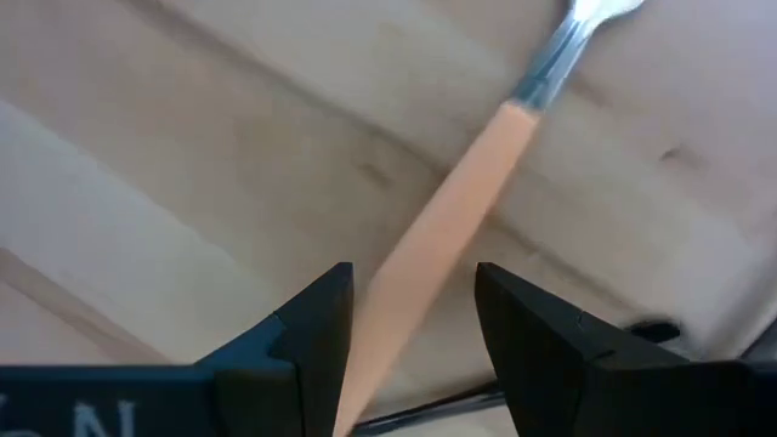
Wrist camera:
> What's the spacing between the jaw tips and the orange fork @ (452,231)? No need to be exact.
Around 18 mm.
